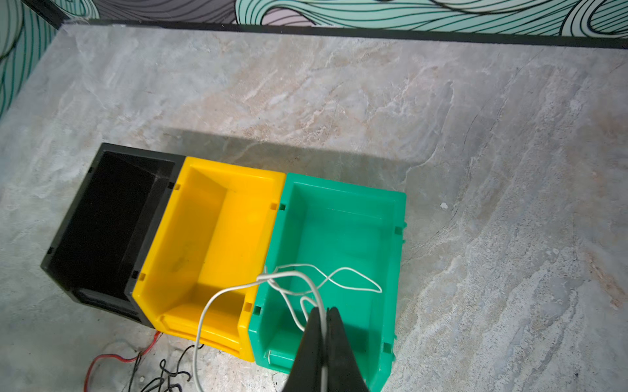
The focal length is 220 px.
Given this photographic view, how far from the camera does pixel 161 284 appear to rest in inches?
9.01

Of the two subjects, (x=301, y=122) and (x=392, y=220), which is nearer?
(x=392, y=220)

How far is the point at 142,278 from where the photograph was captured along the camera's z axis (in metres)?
0.21

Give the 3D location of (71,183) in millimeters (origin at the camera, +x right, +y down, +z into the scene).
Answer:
(-408, -14, 357)

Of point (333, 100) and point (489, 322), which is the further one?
point (333, 100)

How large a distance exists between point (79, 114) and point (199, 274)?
0.38 metres

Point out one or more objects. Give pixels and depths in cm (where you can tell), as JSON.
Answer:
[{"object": "green plastic bin", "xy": [339, 220], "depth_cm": 28.1}, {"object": "thin white cable", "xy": [288, 272]}]

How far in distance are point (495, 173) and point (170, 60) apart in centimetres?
56.0

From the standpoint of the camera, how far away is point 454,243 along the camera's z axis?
0.26 metres

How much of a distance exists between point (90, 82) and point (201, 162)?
39.1 cm

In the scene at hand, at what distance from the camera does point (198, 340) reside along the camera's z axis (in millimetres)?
225

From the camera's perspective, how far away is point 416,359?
23.6 centimetres

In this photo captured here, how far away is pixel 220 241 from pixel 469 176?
335mm

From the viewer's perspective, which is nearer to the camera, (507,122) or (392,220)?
(392,220)

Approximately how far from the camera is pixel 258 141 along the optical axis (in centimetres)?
33.6

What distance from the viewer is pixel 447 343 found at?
23.6cm

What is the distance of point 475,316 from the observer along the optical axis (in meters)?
0.24

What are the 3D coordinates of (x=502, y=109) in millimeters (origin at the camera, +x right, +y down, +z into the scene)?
(246, -108, 304)
